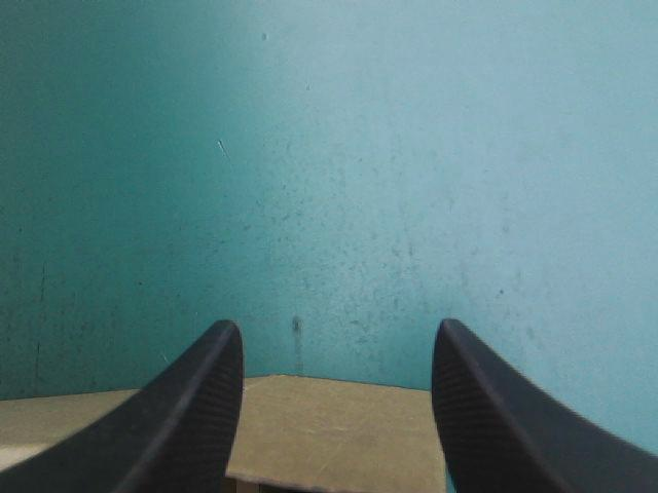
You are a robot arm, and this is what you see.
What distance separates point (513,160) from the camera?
33.3 cm

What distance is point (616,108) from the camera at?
32.8 cm

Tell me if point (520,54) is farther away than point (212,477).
yep

